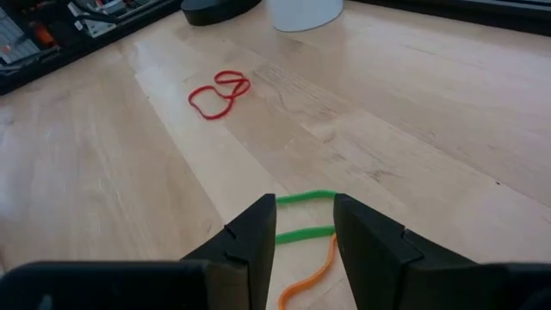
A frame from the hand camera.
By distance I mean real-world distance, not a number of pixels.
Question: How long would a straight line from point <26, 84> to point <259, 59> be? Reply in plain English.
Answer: The segment joining point <26, 84> and point <259, 59> has a length of 47.2 centimeters.

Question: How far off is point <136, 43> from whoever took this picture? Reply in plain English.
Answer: Point <136, 43> sits 50.6 centimeters from the camera.

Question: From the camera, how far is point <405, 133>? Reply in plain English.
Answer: Point <405, 133> sits 20.2 centimeters from the camera.

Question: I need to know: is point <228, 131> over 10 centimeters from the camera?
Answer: Yep.

